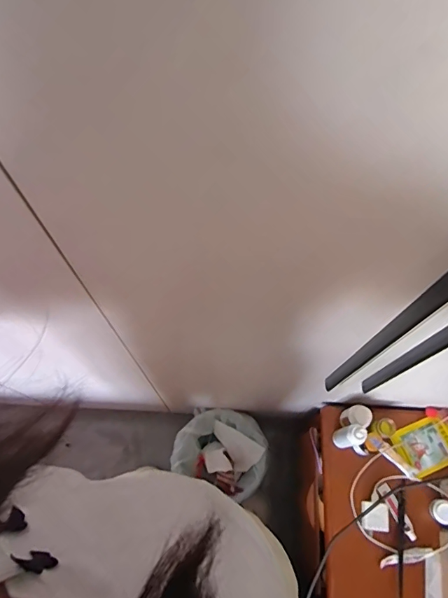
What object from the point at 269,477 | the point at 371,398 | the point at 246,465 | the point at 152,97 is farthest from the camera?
the point at 269,477

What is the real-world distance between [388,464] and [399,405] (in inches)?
6.06

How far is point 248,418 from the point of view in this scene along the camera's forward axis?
129.2 centimetres

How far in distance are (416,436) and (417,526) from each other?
0.19m

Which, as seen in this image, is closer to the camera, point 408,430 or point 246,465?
point 408,430

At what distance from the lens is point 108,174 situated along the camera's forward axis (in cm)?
37.8

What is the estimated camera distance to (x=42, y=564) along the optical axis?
0.25 meters

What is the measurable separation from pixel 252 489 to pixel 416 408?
0.49 meters

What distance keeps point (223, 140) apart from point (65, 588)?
33.2cm

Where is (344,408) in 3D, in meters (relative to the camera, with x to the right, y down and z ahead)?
(0.289, 0.264, 1.064)

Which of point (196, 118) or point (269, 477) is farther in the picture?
point (269, 477)

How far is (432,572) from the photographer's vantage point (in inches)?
36.20

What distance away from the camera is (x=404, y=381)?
947 millimetres

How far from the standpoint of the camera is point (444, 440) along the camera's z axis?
105.0 centimetres

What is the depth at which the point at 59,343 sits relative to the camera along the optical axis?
81.2cm

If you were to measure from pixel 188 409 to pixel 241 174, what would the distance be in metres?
1.04

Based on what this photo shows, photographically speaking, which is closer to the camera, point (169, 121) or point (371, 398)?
point (169, 121)

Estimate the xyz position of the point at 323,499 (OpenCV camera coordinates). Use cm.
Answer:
(23.6, 47.5, 104.7)

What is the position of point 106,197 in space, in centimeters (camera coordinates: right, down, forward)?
(-10.5, -9.1, 39.5)

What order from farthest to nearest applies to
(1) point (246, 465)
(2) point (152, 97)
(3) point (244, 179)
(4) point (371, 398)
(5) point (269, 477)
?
(5) point (269, 477), (1) point (246, 465), (4) point (371, 398), (3) point (244, 179), (2) point (152, 97)

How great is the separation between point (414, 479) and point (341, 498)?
170 millimetres

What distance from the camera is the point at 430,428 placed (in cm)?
106.3

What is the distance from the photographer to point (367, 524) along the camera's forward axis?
98.7 cm
